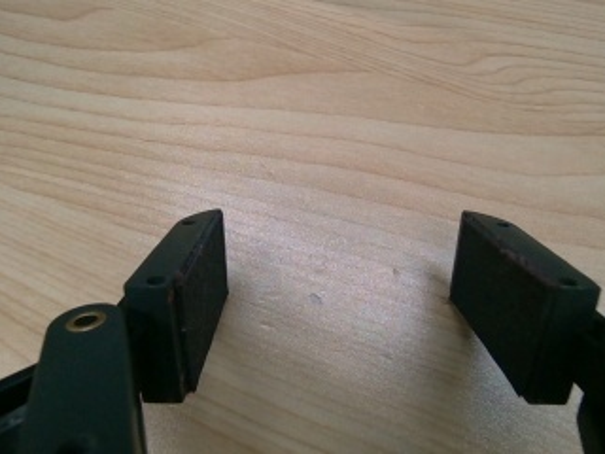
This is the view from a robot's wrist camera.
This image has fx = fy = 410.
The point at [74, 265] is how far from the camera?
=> It's roughly 11.0 centimeters from the lens.
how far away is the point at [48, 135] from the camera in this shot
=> 13.2 centimeters.
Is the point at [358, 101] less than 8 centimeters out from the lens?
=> No.
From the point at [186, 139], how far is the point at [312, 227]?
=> Best guess: 5.1 centimeters.
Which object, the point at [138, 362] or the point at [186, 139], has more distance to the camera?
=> The more distant is the point at [186, 139].
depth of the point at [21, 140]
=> Estimated at 13.1 centimeters.
